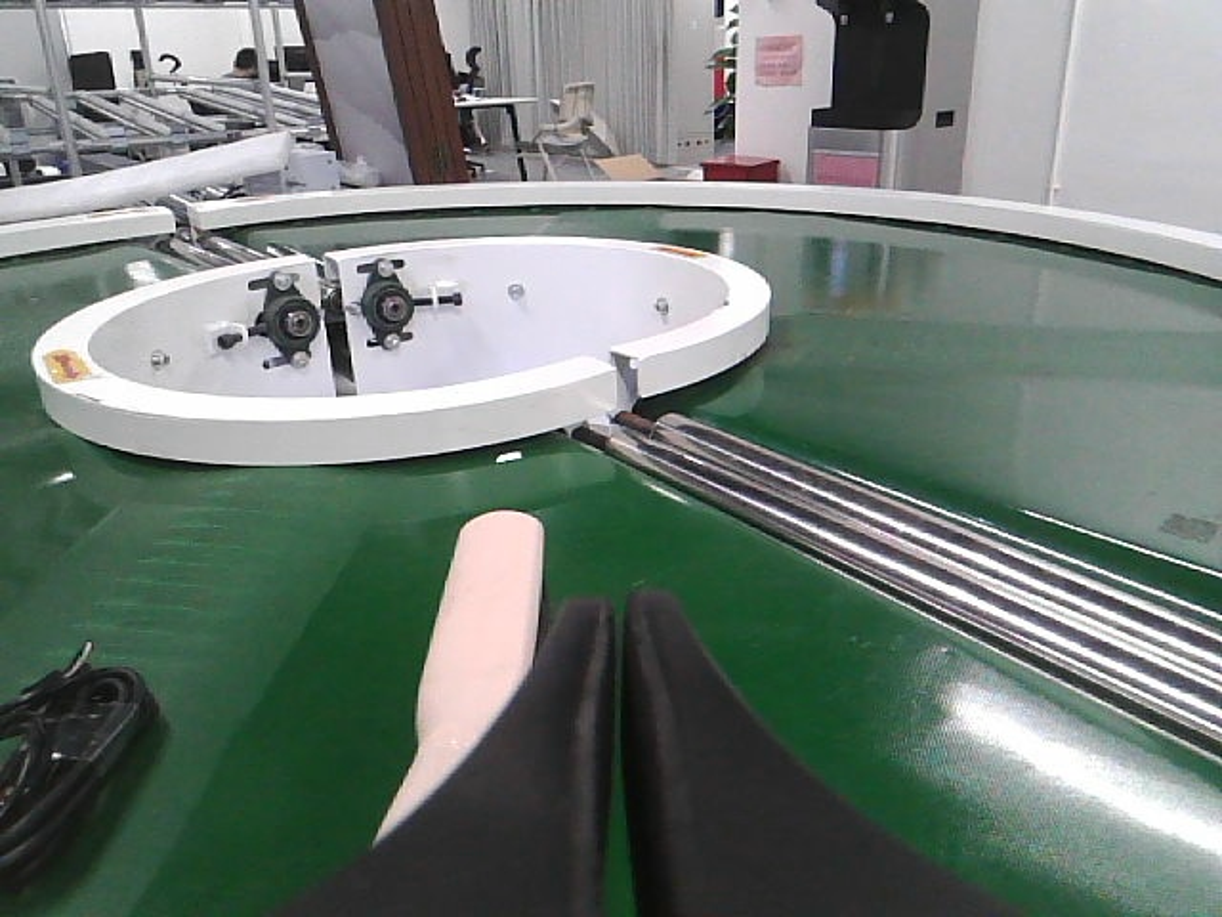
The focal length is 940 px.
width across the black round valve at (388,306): 57 mm
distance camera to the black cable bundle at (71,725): 355 mm
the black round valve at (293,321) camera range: 1027 mm
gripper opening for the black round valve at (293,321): 57 mm
